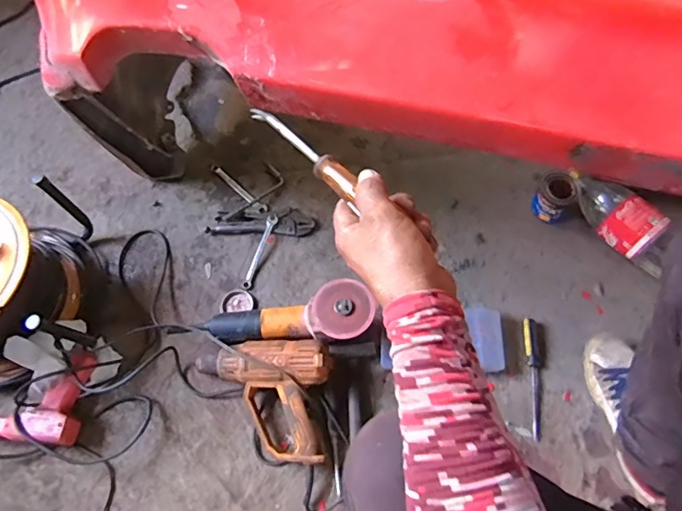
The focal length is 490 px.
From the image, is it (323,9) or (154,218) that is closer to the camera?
(323,9)

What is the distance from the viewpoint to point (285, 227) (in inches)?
39.24

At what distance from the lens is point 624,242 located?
0.89 meters

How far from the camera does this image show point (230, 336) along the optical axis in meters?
0.85

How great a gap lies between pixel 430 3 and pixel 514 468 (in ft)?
1.20

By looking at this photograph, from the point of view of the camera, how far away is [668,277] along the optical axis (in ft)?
1.58

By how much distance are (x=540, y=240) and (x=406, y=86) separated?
61.6 centimetres

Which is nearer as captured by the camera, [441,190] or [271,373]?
[271,373]

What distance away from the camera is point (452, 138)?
1.581 ft

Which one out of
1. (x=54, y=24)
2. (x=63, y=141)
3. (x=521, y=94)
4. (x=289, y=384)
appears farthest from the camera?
(x=63, y=141)

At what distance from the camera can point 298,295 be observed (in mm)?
938

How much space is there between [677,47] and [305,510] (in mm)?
766

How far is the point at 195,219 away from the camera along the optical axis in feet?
3.38

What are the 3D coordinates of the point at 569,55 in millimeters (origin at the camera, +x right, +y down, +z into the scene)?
(189, -165, 401)

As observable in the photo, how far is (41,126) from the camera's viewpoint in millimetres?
1178

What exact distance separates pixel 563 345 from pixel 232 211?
2.252ft

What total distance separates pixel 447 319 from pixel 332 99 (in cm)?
26.5

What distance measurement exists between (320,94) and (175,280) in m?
0.61

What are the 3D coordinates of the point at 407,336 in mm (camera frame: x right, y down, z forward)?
(44, 54, 325)

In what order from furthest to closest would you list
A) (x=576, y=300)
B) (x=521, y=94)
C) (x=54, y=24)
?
(x=576, y=300) > (x=54, y=24) > (x=521, y=94)

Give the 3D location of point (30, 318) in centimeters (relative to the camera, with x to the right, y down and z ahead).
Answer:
(-46.2, 9.4, 74.2)

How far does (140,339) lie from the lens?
3.007 ft

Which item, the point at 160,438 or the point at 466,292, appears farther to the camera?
the point at 466,292
